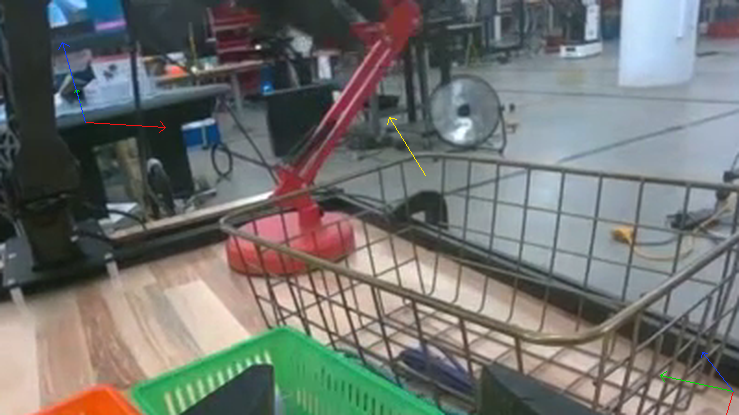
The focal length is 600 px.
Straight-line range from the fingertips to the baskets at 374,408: 23.8 centimetres.
